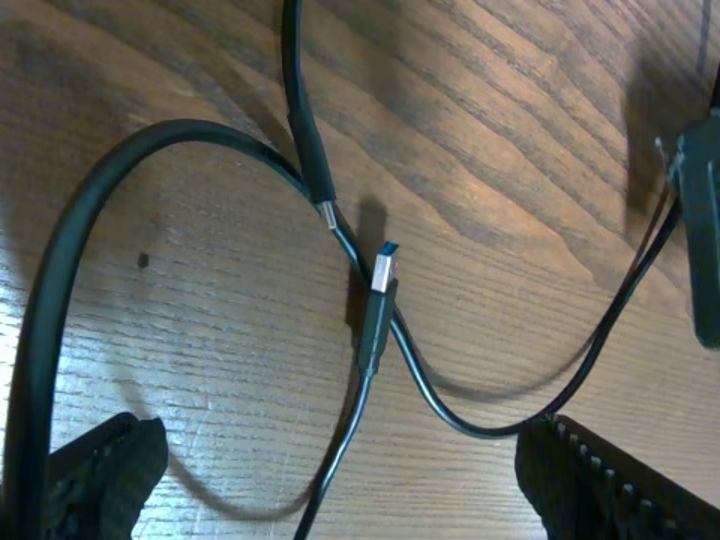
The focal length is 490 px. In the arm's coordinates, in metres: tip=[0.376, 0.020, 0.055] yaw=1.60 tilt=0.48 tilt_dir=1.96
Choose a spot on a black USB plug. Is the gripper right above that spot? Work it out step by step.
Black USB plug: pixel (380, 306)
Going straight down, the gripper lands at: (245, 322)
Gap right in the image ~ 0.042 m
Gap up in the image ~ 0.003 m
Image right, in the arm's axes = (cos(yaw), sin(yaw)) = (cos(1.60), sin(1.60)) = (-0.029, 1.000)
Image up, in the arm's axes = (-sin(yaw), cos(yaw)) = (-1.000, -0.029)
Move = gap right * image right + gap up * image up = 0.042 * (-0.029, 1.000) + 0.003 * (-1.000, -0.029) = (-0.004, 0.042) m
Goal = tip + move = (0.376, 0.020) + (-0.004, 0.042) = (0.372, 0.062) m
Length of the move = sqrt((-0.004)**2 + 0.042**2) = 0.042 m
Lined up (within 0.02 m)? 0.042 >= 0.02, so no
